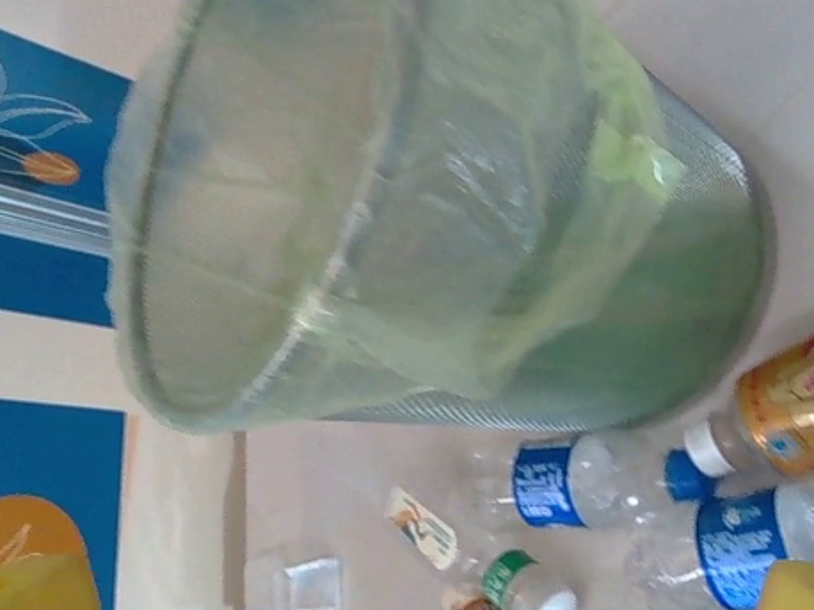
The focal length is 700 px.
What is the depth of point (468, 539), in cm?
46.9
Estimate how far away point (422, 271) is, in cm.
22.0
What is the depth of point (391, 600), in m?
0.603
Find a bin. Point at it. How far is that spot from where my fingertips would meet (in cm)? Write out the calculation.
Where the fingertips would meet: at (427, 593), depth ≈ 9.4 cm
Bin: at (439, 184), depth ≈ 21.0 cm
Forward = object depth - fingertip depth = 21.0 - 9.4 = 11.6 cm
Right of the fingertips ≈ 0.5 cm
Down from the fingertips ≈ -8.1 cm
Straight-line distance = sqrt(forward^2 + right^2 + down^2) = sqrt(11.6^2 + 0.5^2 + (-8.1)^2) = 14.2 cm
